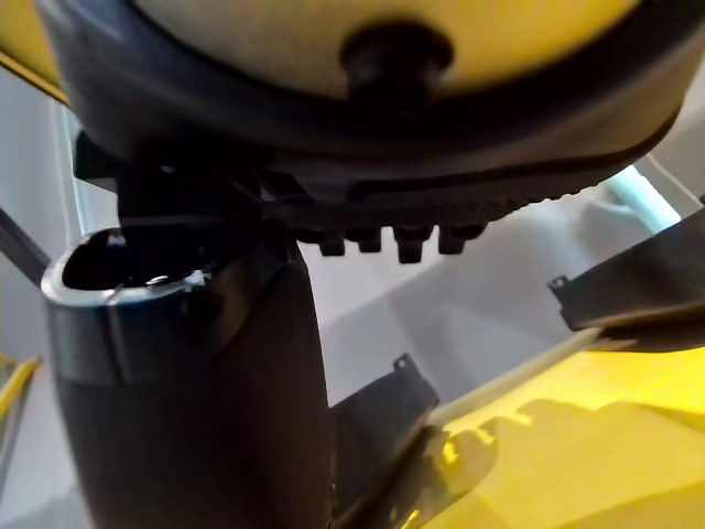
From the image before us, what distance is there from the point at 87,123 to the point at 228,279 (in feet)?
0.100

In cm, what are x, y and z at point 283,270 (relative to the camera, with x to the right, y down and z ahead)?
(-1.4, 0.0, 6.2)

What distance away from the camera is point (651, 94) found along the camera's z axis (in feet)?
0.148

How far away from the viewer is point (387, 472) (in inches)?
4.54

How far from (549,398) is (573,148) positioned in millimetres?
103

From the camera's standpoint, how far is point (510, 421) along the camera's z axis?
4.78 inches

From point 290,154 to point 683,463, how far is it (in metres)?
0.167

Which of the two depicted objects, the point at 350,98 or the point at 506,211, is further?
the point at 506,211

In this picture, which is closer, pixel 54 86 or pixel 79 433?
pixel 79 433

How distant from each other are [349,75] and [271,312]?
0.040m

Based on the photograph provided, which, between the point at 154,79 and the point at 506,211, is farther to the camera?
the point at 506,211

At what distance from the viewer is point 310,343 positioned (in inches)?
2.68

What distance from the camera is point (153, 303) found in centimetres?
4.8

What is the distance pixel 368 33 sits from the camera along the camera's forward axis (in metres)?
0.038

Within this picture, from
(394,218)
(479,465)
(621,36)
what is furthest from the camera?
(479,465)

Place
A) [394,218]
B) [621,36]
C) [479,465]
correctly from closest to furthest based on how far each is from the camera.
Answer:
[621,36] → [394,218] → [479,465]

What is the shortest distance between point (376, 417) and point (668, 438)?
11.4cm

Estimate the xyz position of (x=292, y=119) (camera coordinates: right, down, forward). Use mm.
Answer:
(-9, -20, 45)

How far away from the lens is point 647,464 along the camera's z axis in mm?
122

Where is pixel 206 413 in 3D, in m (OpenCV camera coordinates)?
(-0.024, 0.023, 0.053)

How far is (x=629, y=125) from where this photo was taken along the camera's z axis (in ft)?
0.165

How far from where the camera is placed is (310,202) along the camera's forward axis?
63 millimetres
